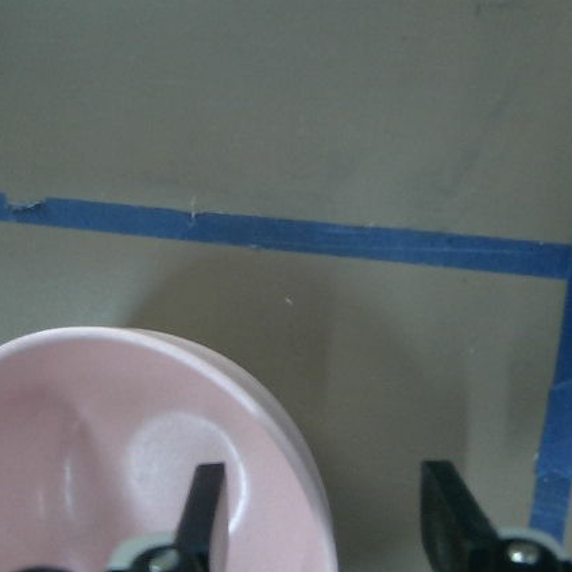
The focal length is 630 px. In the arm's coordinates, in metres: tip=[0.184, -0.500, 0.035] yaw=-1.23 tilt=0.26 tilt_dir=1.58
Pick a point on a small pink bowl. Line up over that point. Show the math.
Small pink bowl: pixel (60, 452)
Spot straight below the gripper: (323, 498)
Error right in the picture ≈ -0.094 m
Error up in the picture ≈ -0.002 m
Picture right, in the arm's axes = (cos(yaw), sin(yaw)) = (cos(-1.23), sin(-1.23)) = (0.334, -0.942)
Picture up, in the arm's axes = (-sin(yaw), cos(yaw)) = (0.942, 0.334)
Move = error right * picture right + error up * picture up = -0.094 * (0.334, -0.942) + (-0.002) * (0.942, 0.334) = (-0.033, 0.088) m
New position = tip + move = (0.184, -0.500) + (-0.033, 0.088) = (0.151, -0.412) m
Distance to move = sqrt((-0.033)^2 + 0.088^2) = 0.094 m
Lined up before the move (within 0.02 m)? 0.094 >= 0.02, so no
